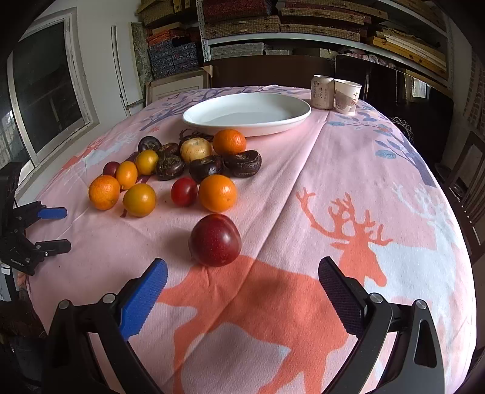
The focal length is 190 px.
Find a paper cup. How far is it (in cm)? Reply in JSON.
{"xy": [347, 91], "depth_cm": 32.5}
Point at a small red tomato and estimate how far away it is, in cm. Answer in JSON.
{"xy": [184, 189], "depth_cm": 18.5}
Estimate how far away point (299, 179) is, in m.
0.207
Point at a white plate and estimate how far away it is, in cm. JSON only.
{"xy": [255, 114], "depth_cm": 37.4}
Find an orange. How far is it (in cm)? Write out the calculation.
Position in the image: (218, 192)
Edges: (198, 193), (236, 193)
Span in the image = 236 - 198 = 38 px
Real span ≈ 3.7 cm
Depth = focal length · real span / span in the image = 190 · 3.7 / 38 = 18.5 cm
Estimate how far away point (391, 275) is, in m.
0.113
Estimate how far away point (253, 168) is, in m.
0.212
